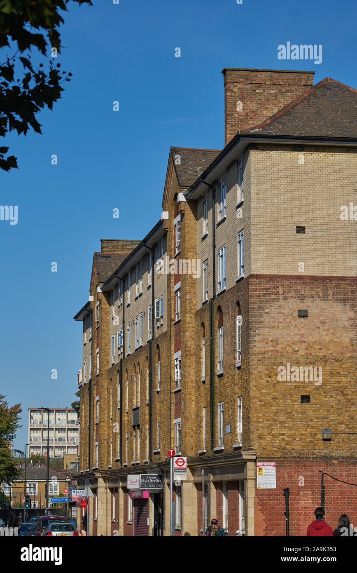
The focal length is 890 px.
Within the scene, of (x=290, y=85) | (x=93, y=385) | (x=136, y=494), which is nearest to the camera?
(x=290, y=85)

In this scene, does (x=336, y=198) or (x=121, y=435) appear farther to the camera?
(x=121, y=435)

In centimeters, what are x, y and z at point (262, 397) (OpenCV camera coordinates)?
(282, 374, 2983)

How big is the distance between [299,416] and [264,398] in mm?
1337

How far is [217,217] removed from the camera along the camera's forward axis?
36250 millimetres

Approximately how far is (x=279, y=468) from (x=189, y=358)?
1041cm

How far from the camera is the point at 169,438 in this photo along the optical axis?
41.2 m

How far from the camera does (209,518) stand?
115ft

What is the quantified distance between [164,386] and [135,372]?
901cm

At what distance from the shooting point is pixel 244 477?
29594 millimetres

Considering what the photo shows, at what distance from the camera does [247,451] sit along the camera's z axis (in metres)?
29.3

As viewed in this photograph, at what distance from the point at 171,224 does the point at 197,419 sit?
33.5ft

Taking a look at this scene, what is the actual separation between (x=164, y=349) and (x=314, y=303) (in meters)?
14.5

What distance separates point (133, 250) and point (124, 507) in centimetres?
1577

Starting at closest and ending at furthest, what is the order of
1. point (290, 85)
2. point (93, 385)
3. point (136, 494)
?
point (290, 85) → point (136, 494) → point (93, 385)

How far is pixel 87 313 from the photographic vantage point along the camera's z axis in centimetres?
7069

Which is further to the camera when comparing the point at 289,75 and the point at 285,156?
the point at 289,75

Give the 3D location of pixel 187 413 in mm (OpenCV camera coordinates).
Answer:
(409, 5473, 38281)

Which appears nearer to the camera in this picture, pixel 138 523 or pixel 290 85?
pixel 290 85

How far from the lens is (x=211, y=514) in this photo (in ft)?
112

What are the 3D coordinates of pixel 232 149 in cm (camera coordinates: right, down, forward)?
(197, -498, 3228)

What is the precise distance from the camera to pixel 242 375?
3103 cm

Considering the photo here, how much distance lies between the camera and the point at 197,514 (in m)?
37.2
